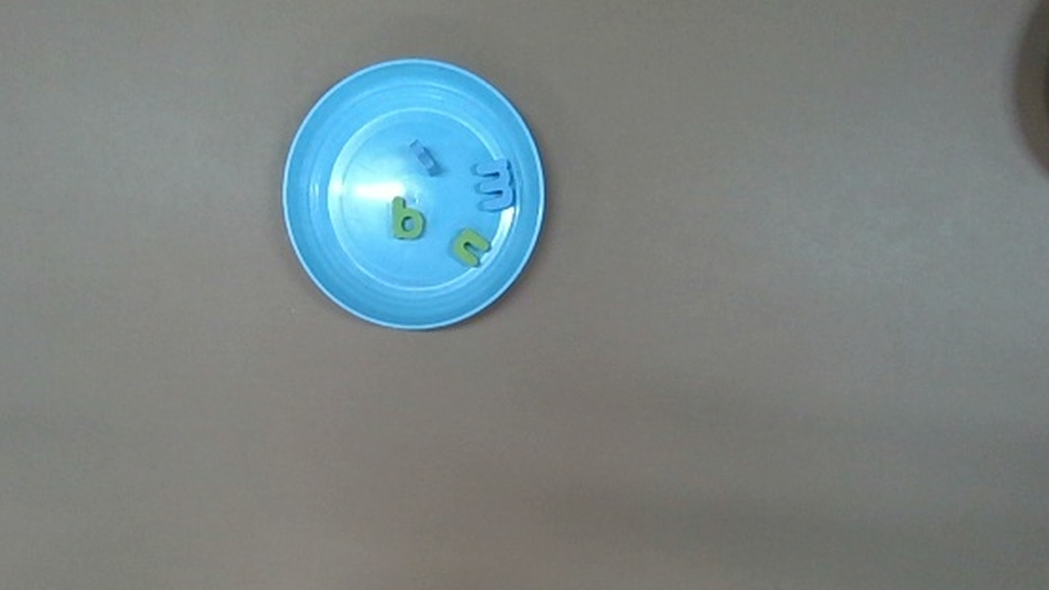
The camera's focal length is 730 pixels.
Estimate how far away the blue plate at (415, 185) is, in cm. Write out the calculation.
Physical size: about 19.9 cm
Edges: (413, 61), (413, 328)
Apparent size = 328 - 61 = 267 px
Distance from the camera = focal length * physical size / apparent size = 730 * 19.9 / 267 = 54.4 cm
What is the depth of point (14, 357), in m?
0.614
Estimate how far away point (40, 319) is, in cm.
60.7
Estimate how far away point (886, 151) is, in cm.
55.7
